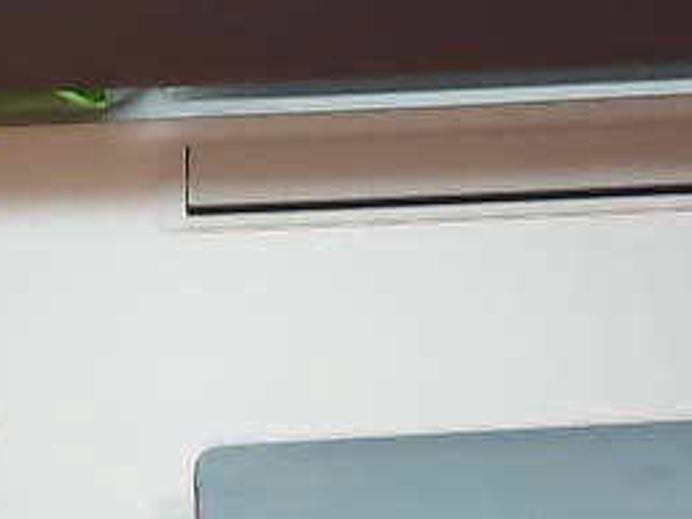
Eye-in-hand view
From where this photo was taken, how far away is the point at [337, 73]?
roughly 693 millimeters
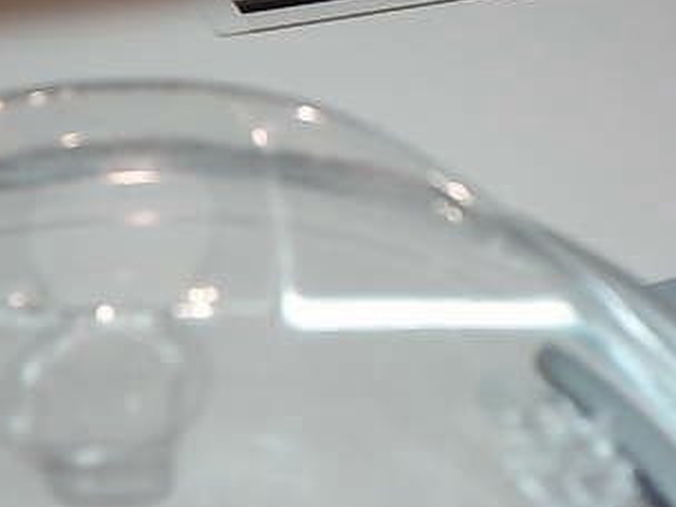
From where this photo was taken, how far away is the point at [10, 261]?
roughly 274 millimeters
